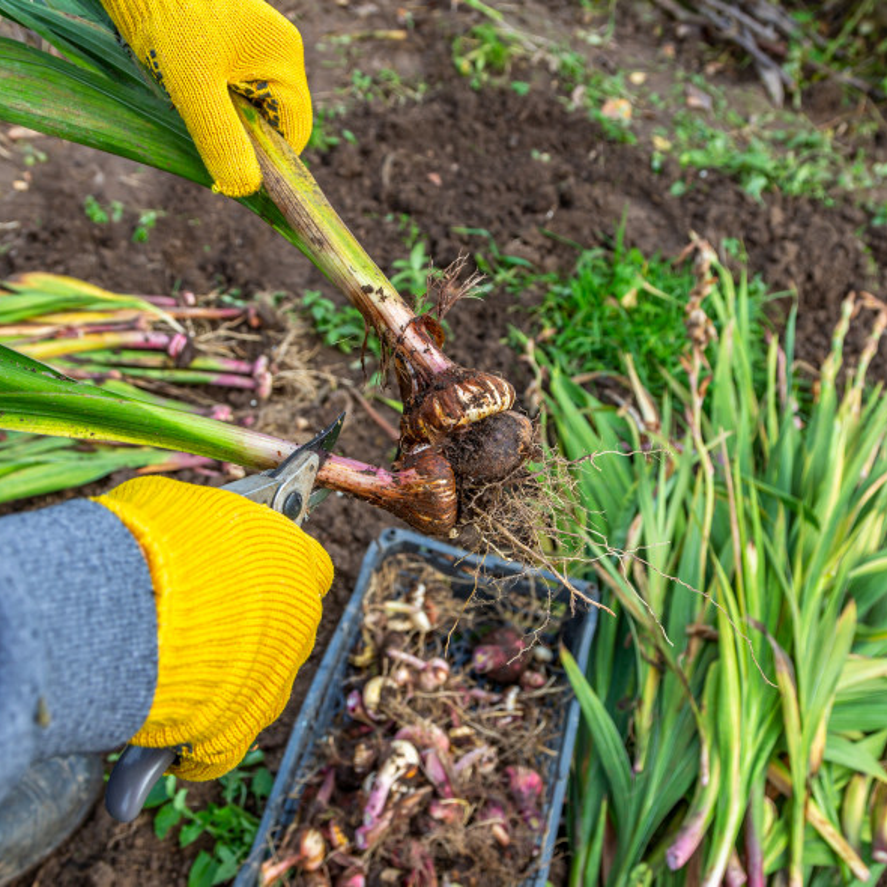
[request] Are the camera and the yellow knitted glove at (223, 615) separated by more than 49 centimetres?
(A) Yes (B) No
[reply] B
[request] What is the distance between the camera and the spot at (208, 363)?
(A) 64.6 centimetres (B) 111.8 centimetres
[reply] A
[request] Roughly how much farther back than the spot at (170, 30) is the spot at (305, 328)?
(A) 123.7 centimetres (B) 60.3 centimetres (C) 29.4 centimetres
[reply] C
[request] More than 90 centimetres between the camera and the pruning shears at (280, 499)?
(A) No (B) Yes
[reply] A
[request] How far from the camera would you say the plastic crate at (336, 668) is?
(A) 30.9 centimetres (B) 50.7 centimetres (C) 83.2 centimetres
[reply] B
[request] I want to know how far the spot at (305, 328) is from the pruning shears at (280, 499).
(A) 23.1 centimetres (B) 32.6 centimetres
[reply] B
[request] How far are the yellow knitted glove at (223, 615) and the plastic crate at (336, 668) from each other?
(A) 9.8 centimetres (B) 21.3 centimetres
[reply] B
